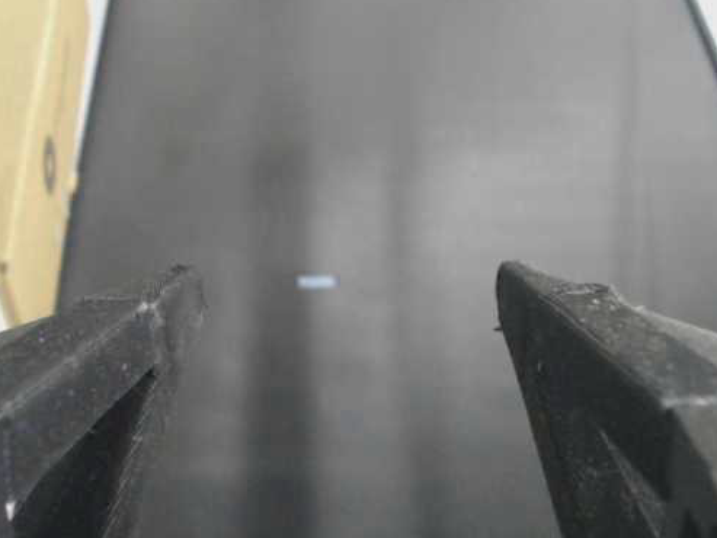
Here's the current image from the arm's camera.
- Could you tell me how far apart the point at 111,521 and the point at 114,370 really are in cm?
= 2.3
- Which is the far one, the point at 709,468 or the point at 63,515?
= point at 63,515
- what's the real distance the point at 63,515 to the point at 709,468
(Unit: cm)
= 8.6
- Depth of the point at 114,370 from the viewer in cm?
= 11.9
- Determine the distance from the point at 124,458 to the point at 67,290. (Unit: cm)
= 38.7
